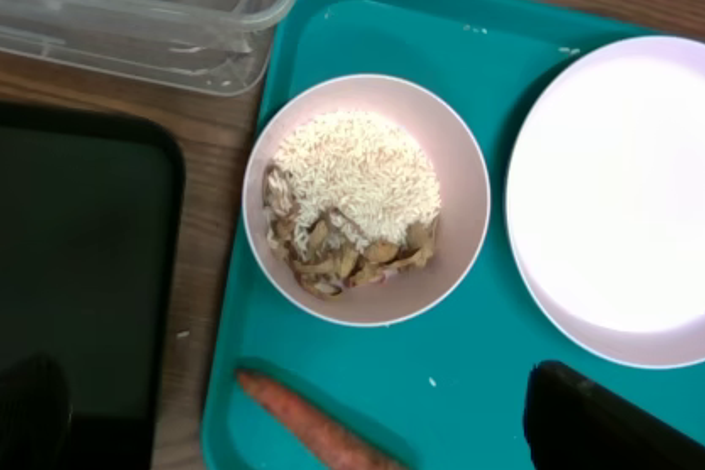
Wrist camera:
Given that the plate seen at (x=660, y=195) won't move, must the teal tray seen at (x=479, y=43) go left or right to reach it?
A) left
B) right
B
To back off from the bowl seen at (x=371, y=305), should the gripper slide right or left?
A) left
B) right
A
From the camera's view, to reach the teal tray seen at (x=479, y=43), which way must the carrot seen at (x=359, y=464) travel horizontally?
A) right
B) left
A
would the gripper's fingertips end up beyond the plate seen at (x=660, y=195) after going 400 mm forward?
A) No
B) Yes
B
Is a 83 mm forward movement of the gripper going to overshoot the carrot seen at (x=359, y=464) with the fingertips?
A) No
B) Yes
A
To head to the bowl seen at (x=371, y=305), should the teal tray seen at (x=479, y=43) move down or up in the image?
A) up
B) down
B
